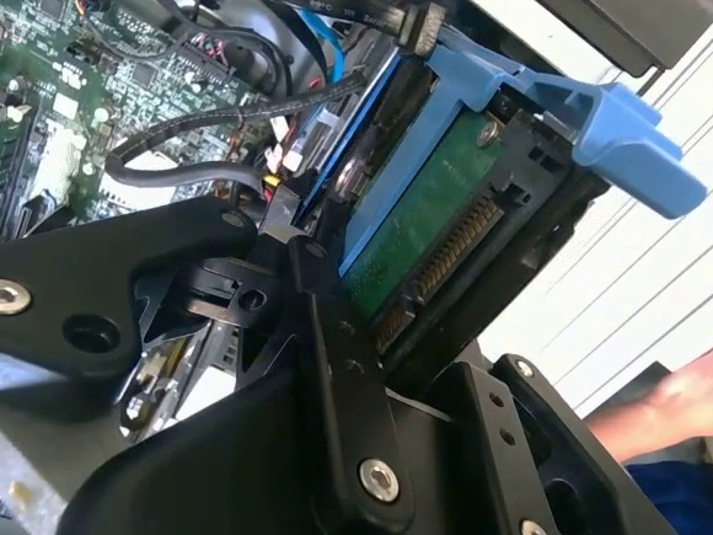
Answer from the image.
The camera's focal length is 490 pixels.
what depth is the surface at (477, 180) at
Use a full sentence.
The estimated depth of the surface at (477, 180) from the camera is 10.0 cm.
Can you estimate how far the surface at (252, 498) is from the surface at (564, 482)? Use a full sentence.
The straight-line distance between the surface at (564, 482) and the surface at (252, 498) is 6.9 cm.
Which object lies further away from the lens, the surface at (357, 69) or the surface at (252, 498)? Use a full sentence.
Of the surface at (357, 69) and the surface at (252, 498), the one sitting further away is the surface at (357, 69).
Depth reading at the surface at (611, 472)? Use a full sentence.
Along the camera's viewing axis, the surface at (611, 472) is 9.6 cm out.
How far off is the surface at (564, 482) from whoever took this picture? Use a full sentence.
The camera is separated from the surface at (564, 482) by 10.0 cm.
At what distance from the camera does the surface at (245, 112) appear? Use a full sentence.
The surface at (245, 112) is at a depth of 18.7 cm.
